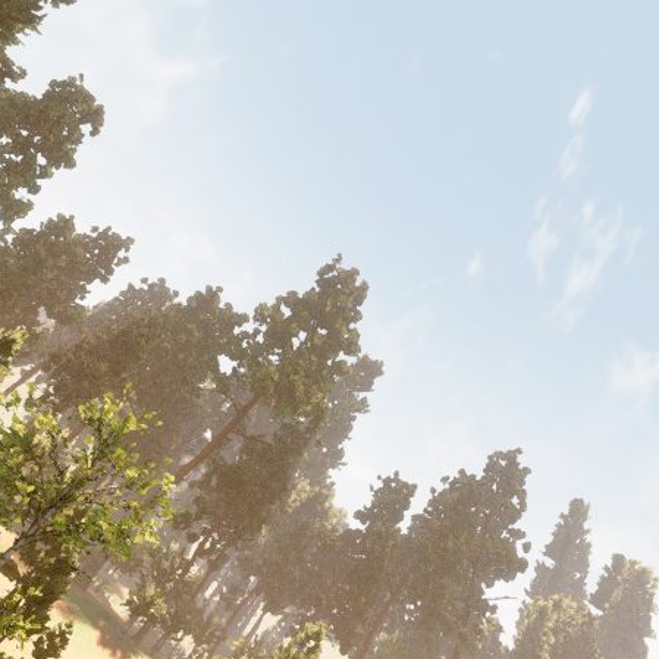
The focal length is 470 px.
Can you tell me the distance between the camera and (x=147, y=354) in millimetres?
64202

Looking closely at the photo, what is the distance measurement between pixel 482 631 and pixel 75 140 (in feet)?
256

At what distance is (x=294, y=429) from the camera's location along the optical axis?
6664 cm

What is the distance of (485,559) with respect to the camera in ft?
233

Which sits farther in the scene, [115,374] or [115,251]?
[115,251]

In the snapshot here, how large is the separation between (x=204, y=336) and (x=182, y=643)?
4597cm

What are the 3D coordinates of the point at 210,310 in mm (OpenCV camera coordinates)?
(-16975, -2510, 70268)

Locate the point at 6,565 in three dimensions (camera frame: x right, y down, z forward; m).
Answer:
(-21.87, 16.28, 33.24)

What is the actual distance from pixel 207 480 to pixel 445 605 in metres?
46.1

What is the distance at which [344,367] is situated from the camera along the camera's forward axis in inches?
2636

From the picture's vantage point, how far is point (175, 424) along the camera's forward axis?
6690 centimetres

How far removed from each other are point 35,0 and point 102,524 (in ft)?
120

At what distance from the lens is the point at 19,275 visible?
52156 millimetres

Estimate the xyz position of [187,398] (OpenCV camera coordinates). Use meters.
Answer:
(-20.28, 10.27, 69.54)

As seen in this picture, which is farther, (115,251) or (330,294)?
(330,294)

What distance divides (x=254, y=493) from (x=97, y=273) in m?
34.2

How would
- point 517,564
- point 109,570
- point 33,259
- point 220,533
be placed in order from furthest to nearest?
point 109,570 > point 517,564 > point 220,533 > point 33,259

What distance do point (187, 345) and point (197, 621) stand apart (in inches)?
1460

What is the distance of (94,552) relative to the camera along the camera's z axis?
198 ft

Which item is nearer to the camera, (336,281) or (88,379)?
(88,379)

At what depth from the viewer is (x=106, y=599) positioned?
63.2 meters

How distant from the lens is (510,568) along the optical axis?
70261 mm

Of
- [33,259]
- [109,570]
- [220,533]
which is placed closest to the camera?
[33,259]
